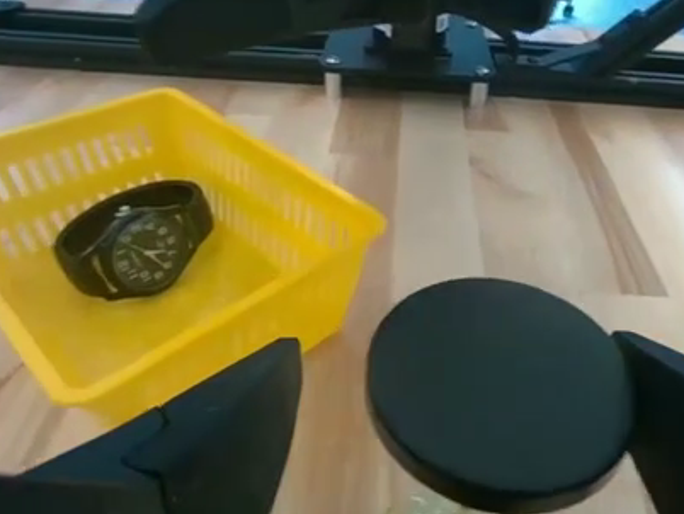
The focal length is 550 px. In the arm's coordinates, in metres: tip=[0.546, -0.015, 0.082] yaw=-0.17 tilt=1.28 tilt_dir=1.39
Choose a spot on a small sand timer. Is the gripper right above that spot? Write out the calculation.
Small sand timer: pixel (495, 395)
Where the gripper would land: (461, 356)
Error right in the picture ≈ 0.003 m
Error up in the picture ≈ -0.019 m
Picture right, in the arm's axes = (cos(yaw), sin(yaw)) = (cos(-0.17), sin(-0.17)) = (0.986, -0.169)
Picture up, in the arm's axes = (-sin(yaw), cos(yaw)) = (0.169, 0.986)
Move = error right × picture right + error up × picture up = 0.003 × (0.986, -0.169) + (-0.019) × (0.169, 0.986) = (0.000, -0.019) m
Goal = tip + move = (0.546, -0.015) + (0.000, -0.019) = (0.546, -0.034) m
Length of the move = √(0.000² + (-0.019)²) = 0.019 m
Lined up (within 0.02 m)? 0.019 < 0.02, so yes
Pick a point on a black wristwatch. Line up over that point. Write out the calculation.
Black wristwatch: pixel (136, 239)
Where the gripper would land: (461, 356)
Error right in the picture ≈ -0.119 m
Error up in the picture ≈ 0.106 m
Picture right, in the arm's axes = (cos(yaw), sin(yaw)) = (cos(-0.17), sin(-0.17)) = (0.986, -0.169)
Picture up, in the arm's axes = (-sin(yaw), cos(yaw)) = (0.169, 0.986)
Move = error right × picture right + error up × picture up = -0.119 × (0.986, -0.169) + 0.106 × (0.169, 0.986) = (-0.099, 0.125) m
Goal = tip + move = (0.546, -0.015) + (-0.099, 0.125) = (0.447, 0.110) m
Length of the move = √((-0.099)² + 0.125²) = 0.159 m
Lined up to begin with (within 0.02 m)? 0.159 ≥ 0.02, so no
